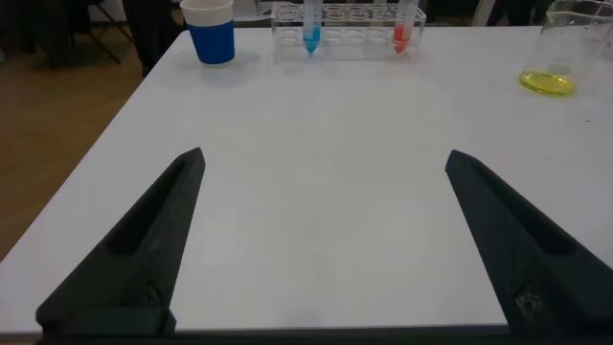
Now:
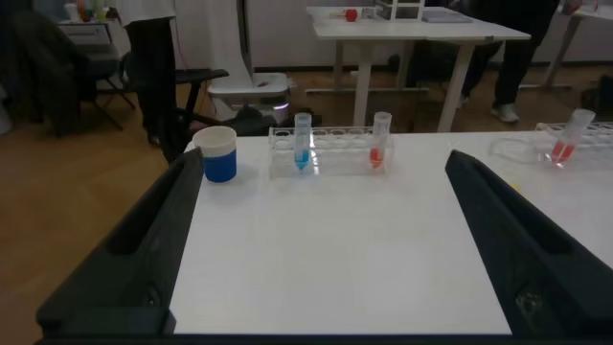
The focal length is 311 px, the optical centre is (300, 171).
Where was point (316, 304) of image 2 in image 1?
[328, 177]
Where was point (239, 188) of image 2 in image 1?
[238, 71]
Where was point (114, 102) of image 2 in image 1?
[109, 32]
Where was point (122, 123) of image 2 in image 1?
[119, 56]
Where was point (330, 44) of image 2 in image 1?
out of view
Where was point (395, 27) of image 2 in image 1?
out of view
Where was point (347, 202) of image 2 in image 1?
[365, 85]
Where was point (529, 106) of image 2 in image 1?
hidden
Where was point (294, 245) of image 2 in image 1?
[302, 122]
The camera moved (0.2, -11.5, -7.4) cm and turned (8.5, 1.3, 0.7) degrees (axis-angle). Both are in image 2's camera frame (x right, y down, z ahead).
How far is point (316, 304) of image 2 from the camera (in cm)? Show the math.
In image 1: (328, 177)
Lens distortion: small
Without the rotation = (328, 177) rotated by (-8.5, -1.3, -0.7) degrees = (322, 223)
Shift in y = 223 - 304 = -81 px
Pixels from centre = 223 - 171 = 52 px
Depth = (focal length * move down - pixels from centre * move ahead) / shift = (311 * (-11.5) - 52 * (-7.4)) / (-81) = (-3576.5 - (-384.8)) / (-81) = -3191.7 / (-81) = 39.4 cm
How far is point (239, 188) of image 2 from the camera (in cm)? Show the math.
In image 1: (238, 71)
Lens distortion: small
Without the rotation = (238, 71) rotated by (-8.5, -1.3, -0.7) degrees = (232, 120)
Shift in y = 120 - 188 = -68 px
Pixels from centre = 120 - 171 = -51 px
Depth = (focal length * move down - pixels from centre * move ahead) / shift = (311 * (-11.5) - (-51) * (-7.4)) / (-68) = (-3576.5 - 377.4) / (-68) = -3953.9 / (-68) = 58.1 cm
